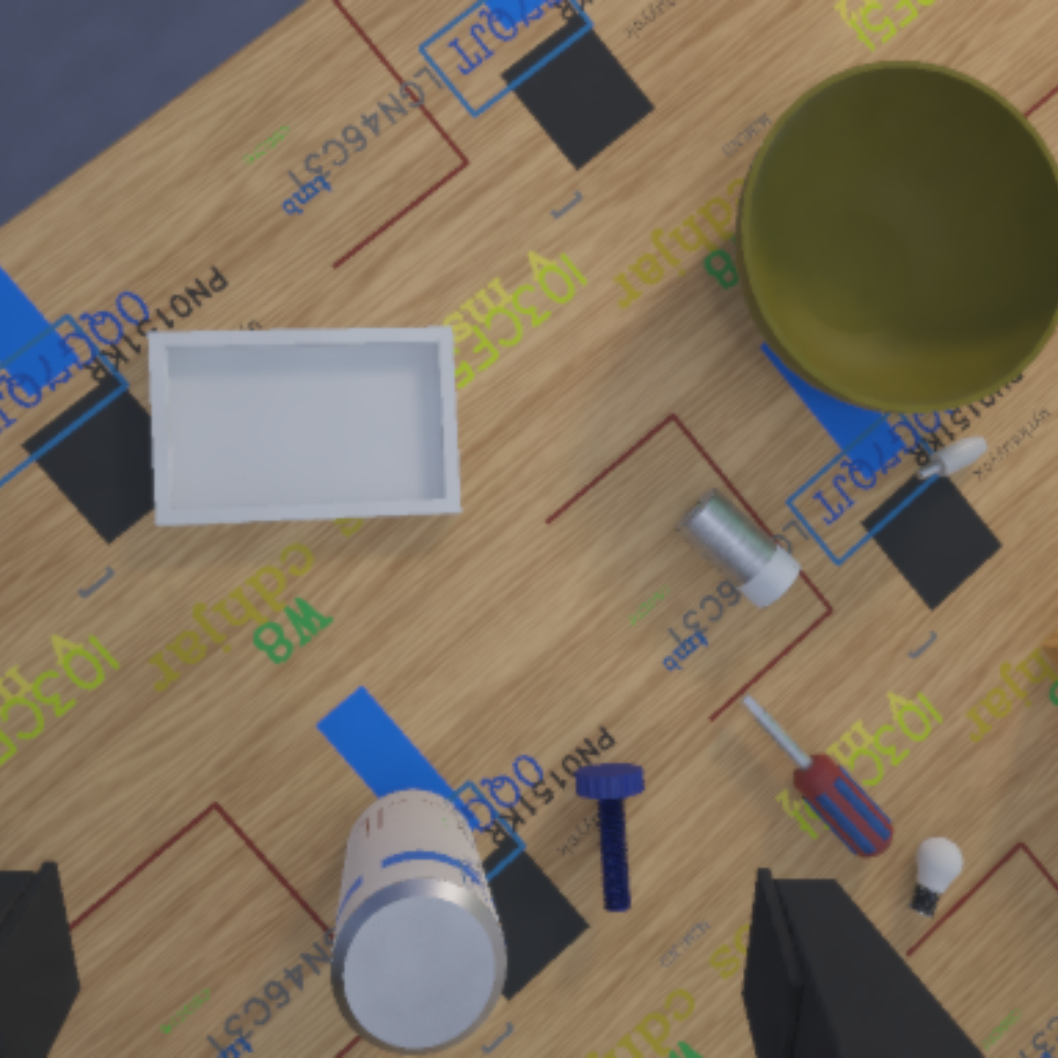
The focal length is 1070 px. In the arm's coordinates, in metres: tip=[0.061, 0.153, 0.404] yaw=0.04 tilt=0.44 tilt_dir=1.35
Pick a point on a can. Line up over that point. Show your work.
Can: pixel (414, 929)
Going straight down, the gripper lands at: (393, 642)
Gap right in the image ~ 0.008 m
Gap up in the image ~ -0.074 m
Image right, in the arm's axes = (cos(yaw), sin(yaw)) = (cos(0.04), sin(0.04)) = (0.999, 0.040)
Image up, in the arm's axes = (-sin(yaw), cos(yaw)) = (-0.040, 0.999)
Move = gap right * image right + gap up * image up = 0.008 * (0.999, 0.040) + (-0.074) * (-0.040, 0.999) = (0.011, -0.074) m
New position = tip + move = (0.061, 0.153) + (0.011, -0.074) = (0.072, 0.079) m
Distance to move = sqrt(0.011**2 + (-0.074)**2) = 0.075 m
Already lined up (within 0.02 m)? 0.075 >= 0.02, so no
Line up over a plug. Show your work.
Plug: pixel (954, 458)
Going straight down, the gripper lands at: (393, 642)
Gap right in the image ~ 0.248 m
Gap up in the image ~ 0.085 m
Image right, in the arm's axes = (cos(yaw), sin(yaw)) = (cos(0.04), sin(0.04)) = (0.999, 0.040)
Image up, in the arm's axes = (-sin(yaw), cos(yaw)) = (-0.040, 0.999)
Move = gap right * image right + gap up * image up = 0.248 * (0.999, 0.040) + 0.085 * (-0.040, 0.999) = (0.244, 0.095) m
New position = tip + move = (0.061, 0.153) + (0.244, 0.095) = (0.305, 0.248) m
Distance to move = sqrt(0.244**2 + 0.095**2) = 0.262 m
Already lined up (within 0.02 m)? 0.262 >= 0.02, so no
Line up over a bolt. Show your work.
Bolt: pixel (613, 825)
Going straight down, the gripper lands at: (393, 642)
Gap right in the image ~ 0.092 m
Gap up in the image ~ -0.074 m
Image right, in the arm's axes = (cos(yaw), sin(yaw)) = (cos(0.04), sin(0.04)) = (0.999, 0.040)
Image up, in the arm's axes = (-sin(yaw), cos(yaw)) = (-0.040, 0.999)
Move = gap right * image right + gap up * image up = 0.092 * (0.999, 0.040) + (-0.074) * (-0.040, 0.999) = (0.095, -0.070) m
New position = tip + move = (0.061, 0.153) + (0.095, -0.070) = (0.156, 0.083) m
Distance to move = sqrt(0.095**2 + (-0.070)**2) = 0.118 m
Already lined up (within 0.02 m)? 0.118 >= 0.02, so no
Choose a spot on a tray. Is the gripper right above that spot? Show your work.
Tray: pixel (304, 425)
Going straight down, the gripper lands at: (393, 642)
Gap right in the image ~ -0.038 m
Gap up in the image ~ 0.091 m
Image right, in the arm's axes = (cos(yaw), sin(yaw)) = (cos(0.04), sin(0.04)) = (0.999, 0.040)
Image up, in the arm's axes = (-sin(yaw), cos(yaw)) = (-0.040, 0.999)
Move = gap right * image right + gap up * image up = -0.038 * (0.999, 0.040) + 0.091 * (-0.040, 0.999) = (-0.042, 0.089) m
New position = tip + move = (0.061, 0.153) + (-0.042, 0.089) = (0.019, 0.242) m
Distance to move = sqrt((-0.042)**2 + 0.089**2) = 0.098 m
Lined up (within 0.02 m)? 0.098 >= 0.02, so no
